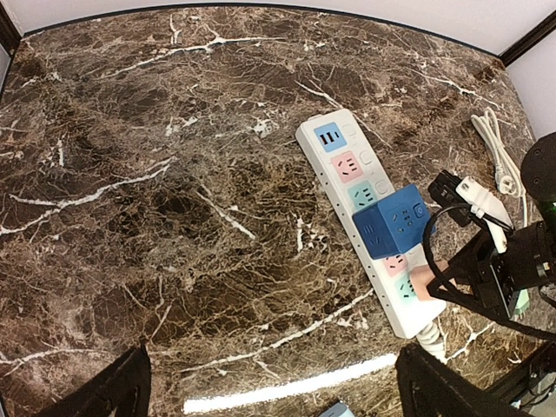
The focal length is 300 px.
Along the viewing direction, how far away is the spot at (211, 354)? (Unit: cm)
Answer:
around 29.9 centimeters
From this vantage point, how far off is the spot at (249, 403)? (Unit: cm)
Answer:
around 29.3 centimeters
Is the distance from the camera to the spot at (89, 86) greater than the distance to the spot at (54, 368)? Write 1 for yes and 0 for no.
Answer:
1
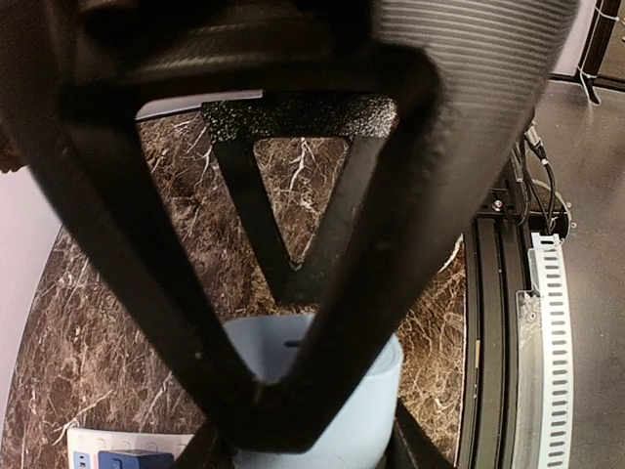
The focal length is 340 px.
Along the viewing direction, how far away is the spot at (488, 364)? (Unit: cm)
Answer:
around 28.9 centimeters
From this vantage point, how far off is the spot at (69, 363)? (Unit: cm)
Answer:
around 40.1 centimeters
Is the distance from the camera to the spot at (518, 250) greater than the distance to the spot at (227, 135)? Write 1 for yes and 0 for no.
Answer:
1
